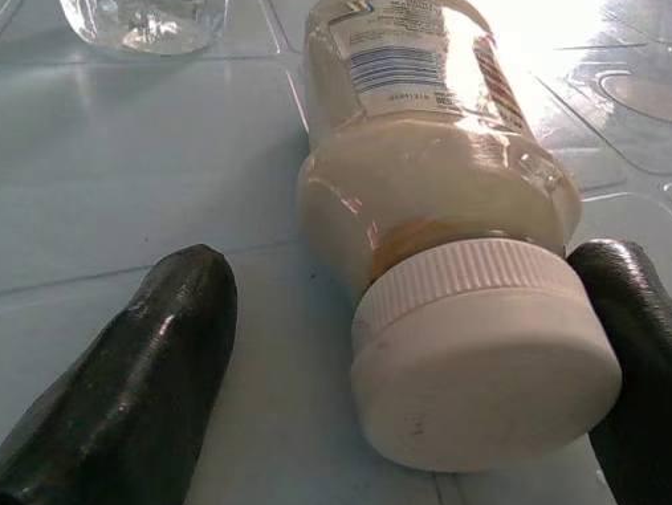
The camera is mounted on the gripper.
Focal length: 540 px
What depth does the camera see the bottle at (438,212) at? approximately 0.083 metres
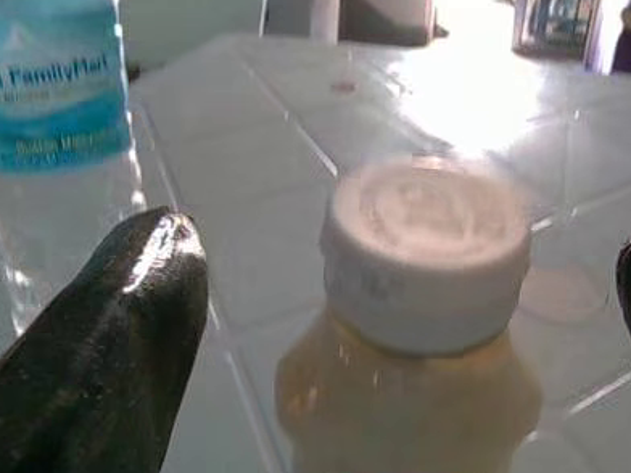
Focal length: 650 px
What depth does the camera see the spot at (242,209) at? approximately 0.391 metres
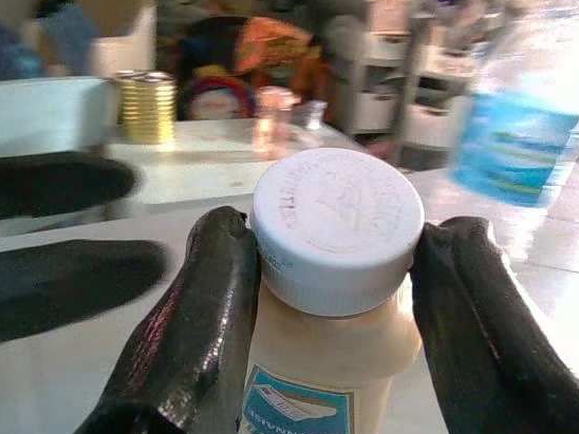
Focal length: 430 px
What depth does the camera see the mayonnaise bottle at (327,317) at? approximately 0.098 metres
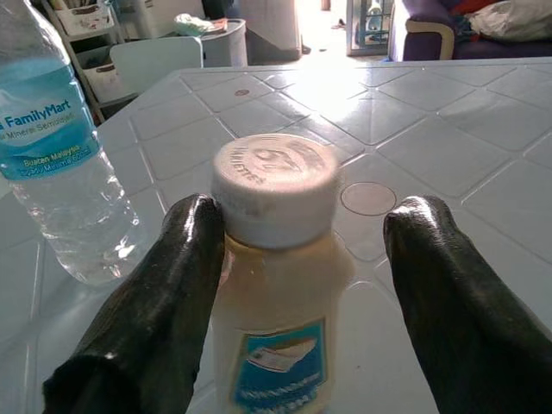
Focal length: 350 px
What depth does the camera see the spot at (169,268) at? approximately 0.067 metres
